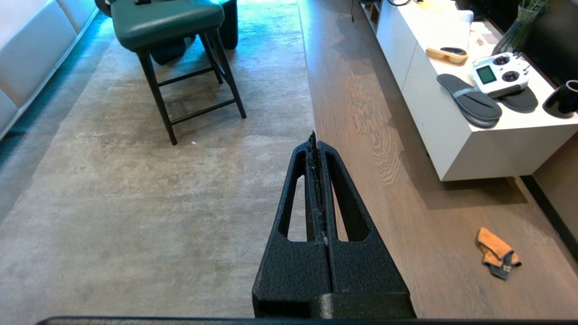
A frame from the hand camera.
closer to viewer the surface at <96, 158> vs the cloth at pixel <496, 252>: The cloth at pixel <496, 252>.
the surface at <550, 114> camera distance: 99.0cm.
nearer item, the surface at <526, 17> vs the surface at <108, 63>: The surface at <526, 17>.
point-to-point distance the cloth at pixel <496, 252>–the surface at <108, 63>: 247.4cm.
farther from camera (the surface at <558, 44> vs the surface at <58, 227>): The surface at <58, 227>.
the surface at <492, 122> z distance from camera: 96.0cm.
